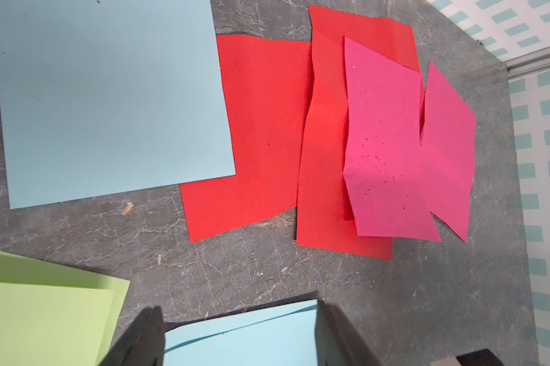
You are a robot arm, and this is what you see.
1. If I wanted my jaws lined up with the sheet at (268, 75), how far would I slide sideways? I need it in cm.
Probably 3.1 centimeters to the right.
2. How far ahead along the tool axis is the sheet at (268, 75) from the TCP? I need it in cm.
About 21.6 centimeters along the axis.
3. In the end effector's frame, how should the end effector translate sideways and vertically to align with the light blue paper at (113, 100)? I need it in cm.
You'd move 8.2 centimeters to the left and 3.0 centimeters up.
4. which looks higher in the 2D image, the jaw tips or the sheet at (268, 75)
In the 2D image, the sheet at (268, 75) appears higher than the jaw tips.
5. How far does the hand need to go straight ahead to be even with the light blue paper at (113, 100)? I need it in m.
0.135 meters.
